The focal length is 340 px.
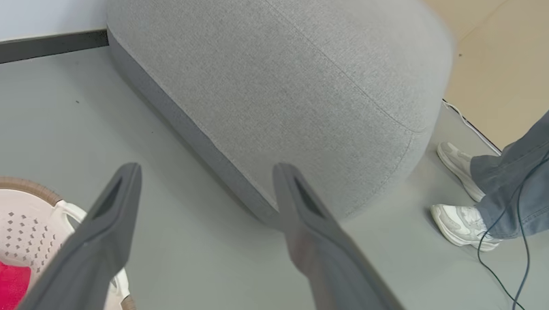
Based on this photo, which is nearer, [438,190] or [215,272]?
[215,272]

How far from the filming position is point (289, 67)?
1.453 feet

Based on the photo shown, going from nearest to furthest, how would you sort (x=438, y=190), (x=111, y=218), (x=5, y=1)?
(x=111, y=218), (x=5, y=1), (x=438, y=190)

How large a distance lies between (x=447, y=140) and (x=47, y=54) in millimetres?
1508

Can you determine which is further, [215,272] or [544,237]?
[544,237]

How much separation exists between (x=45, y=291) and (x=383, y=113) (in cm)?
42.4

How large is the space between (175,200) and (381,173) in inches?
12.89

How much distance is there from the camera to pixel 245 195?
0.596m

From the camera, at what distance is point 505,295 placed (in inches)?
40.15

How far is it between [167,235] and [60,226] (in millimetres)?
227

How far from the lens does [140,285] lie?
0.454 m

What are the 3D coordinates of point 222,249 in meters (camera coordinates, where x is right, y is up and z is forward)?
(-0.088, -0.160, 0.572)

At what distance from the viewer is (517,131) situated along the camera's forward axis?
5.909ft

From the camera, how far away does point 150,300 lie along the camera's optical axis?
45.3 centimetres

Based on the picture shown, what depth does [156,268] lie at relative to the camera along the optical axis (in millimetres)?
483

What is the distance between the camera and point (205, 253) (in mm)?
547

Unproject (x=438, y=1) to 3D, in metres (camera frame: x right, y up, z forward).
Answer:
(0.811, 0.758, 1.741)

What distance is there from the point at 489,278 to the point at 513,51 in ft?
3.895

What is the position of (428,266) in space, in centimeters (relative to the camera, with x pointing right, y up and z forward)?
(36.5, -26.7, 89.5)

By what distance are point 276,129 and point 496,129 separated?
69.17 inches

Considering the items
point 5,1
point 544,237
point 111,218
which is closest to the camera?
point 111,218

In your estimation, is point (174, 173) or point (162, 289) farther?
point (174, 173)

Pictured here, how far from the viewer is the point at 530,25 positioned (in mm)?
1635
